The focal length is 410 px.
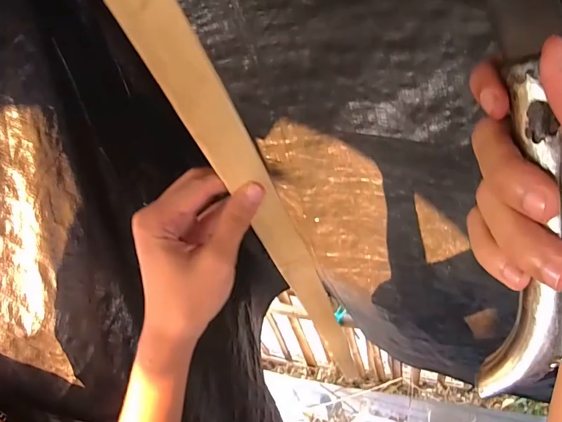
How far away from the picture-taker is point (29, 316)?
447 mm

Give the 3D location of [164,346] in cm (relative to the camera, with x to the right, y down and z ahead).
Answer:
(-7.3, 8.6, 24.3)

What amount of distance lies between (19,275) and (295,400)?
1.135 metres

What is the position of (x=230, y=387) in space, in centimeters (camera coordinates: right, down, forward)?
(-8.4, 30.1, 65.5)

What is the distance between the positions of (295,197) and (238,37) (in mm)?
255

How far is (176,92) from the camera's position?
19.7 cm

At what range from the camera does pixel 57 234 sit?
0.447 m

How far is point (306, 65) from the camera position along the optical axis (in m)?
0.482

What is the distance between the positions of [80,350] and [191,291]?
339mm

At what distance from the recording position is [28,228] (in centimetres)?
43.7

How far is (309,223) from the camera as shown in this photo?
0.649m

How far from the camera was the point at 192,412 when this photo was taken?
56.8 cm

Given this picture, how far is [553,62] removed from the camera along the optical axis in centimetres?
8.5

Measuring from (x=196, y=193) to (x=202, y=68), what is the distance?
0.084 meters

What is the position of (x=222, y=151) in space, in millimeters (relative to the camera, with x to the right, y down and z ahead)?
(-33, -35, 234)

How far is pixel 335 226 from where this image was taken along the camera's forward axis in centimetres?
64.0
